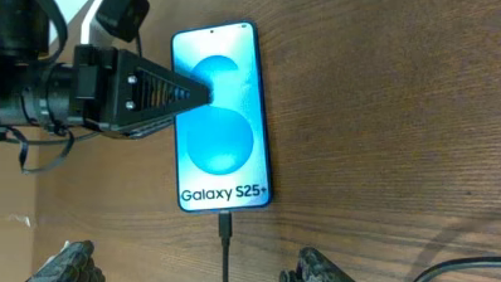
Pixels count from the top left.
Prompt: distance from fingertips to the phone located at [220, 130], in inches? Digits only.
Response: 9.8

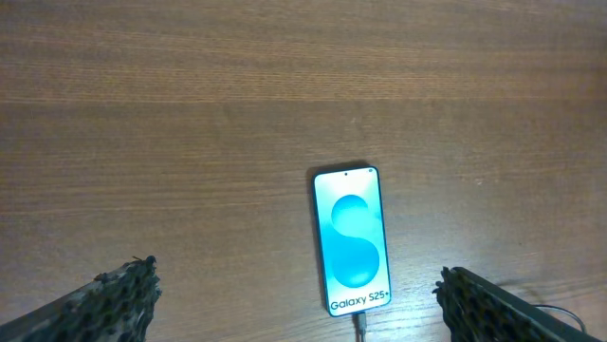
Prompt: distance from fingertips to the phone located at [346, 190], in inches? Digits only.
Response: 9.4

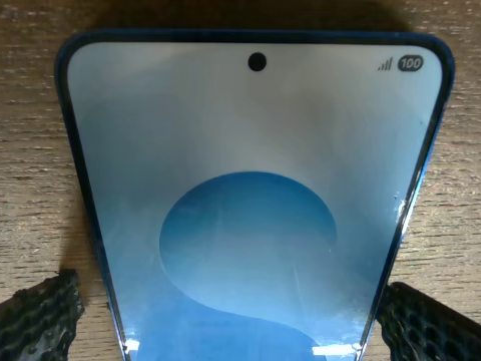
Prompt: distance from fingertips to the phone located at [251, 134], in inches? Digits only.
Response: 2.0

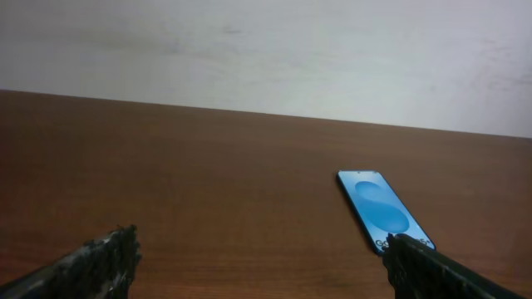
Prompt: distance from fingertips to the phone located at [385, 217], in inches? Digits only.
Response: 12.0

